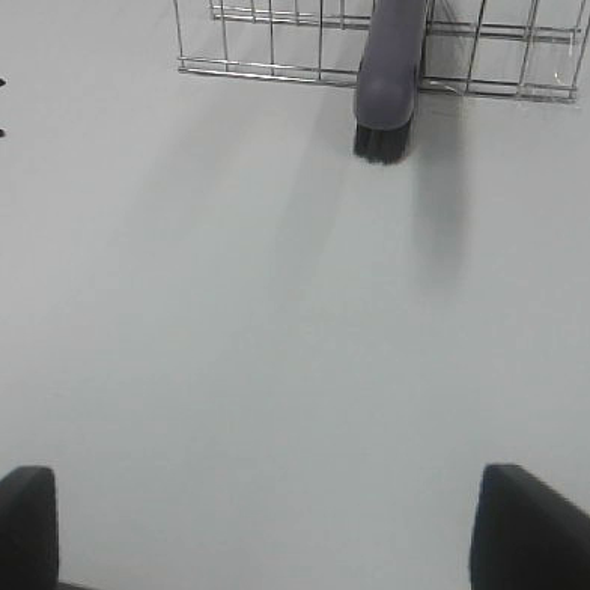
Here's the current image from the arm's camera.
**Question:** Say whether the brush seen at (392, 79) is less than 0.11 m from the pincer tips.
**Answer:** no

